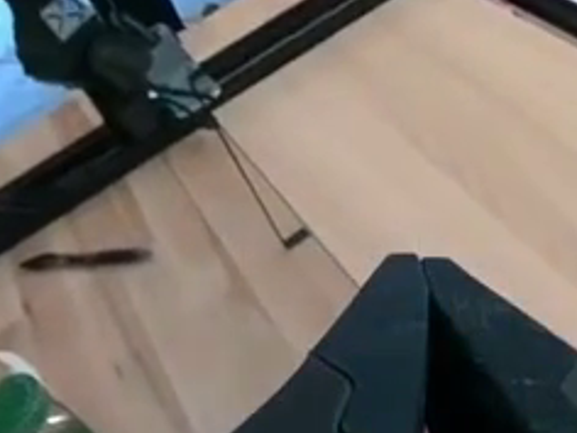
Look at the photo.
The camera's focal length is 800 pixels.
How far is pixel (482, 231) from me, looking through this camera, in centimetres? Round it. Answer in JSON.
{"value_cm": 40}

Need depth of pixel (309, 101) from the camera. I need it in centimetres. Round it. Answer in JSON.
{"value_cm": 52}

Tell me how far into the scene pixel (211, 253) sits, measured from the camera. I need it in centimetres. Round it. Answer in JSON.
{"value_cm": 68}

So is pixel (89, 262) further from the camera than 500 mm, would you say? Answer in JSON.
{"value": true}

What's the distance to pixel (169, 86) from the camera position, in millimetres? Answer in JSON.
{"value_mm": 785}

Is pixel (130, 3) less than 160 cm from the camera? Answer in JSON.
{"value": true}

